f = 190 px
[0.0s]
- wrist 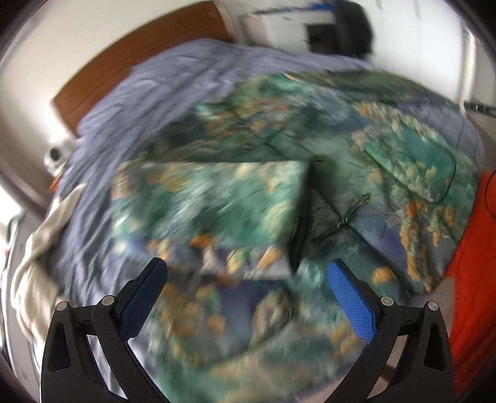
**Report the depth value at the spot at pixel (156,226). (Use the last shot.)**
25.1 cm.

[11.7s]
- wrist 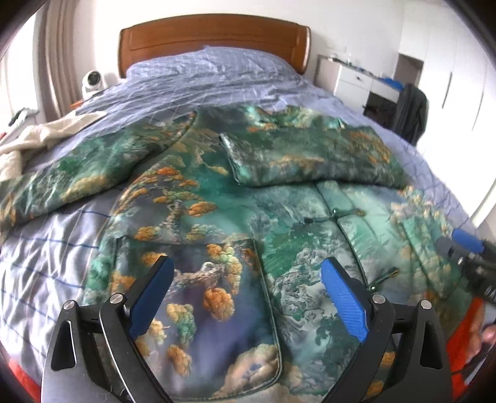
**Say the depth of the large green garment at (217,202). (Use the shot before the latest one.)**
24.2 cm.

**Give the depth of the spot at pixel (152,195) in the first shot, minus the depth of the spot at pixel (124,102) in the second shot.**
-25.9 cm.

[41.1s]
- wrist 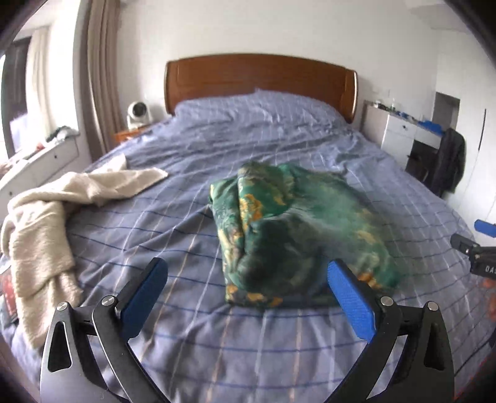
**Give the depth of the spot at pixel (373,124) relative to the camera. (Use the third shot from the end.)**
26.2 cm.

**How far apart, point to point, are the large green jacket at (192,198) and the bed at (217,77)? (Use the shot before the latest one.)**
108.8 cm.

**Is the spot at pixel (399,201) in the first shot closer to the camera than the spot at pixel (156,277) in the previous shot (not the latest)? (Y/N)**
N.

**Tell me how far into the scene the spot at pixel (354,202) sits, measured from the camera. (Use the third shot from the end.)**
19.8 cm.

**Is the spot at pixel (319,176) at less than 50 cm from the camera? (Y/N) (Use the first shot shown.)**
Y.

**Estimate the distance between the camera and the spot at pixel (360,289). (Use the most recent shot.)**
7.0 cm.

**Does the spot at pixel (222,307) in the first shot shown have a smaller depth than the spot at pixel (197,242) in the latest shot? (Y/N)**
Y.

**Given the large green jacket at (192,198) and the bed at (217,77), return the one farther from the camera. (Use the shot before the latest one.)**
The bed.

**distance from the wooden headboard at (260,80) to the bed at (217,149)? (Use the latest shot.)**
111.5 cm.

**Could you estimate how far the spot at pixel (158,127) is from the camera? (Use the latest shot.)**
113.1 cm.

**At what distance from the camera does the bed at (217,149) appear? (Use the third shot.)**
70.5 cm.

